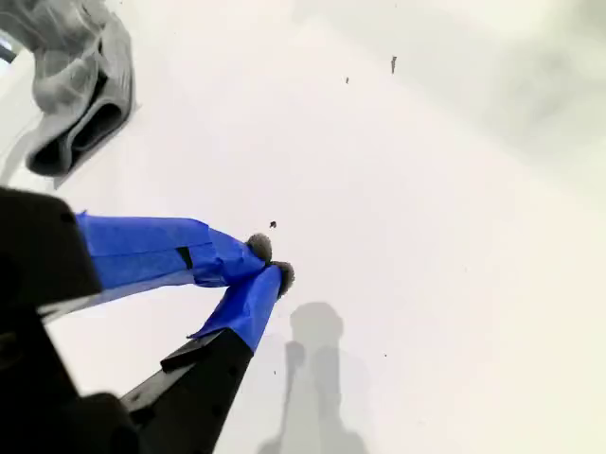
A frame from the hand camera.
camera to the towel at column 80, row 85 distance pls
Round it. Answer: 34 centimeters from the camera.
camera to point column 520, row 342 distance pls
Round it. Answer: 12 centimeters from the camera.
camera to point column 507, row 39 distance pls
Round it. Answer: 16 centimeters from the camera.
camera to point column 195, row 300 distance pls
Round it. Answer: 20 centimeters from the camera.
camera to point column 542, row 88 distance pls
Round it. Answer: 14 centimeters from the camera.
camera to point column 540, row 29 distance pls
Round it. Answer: 15 centimeters from the camera.
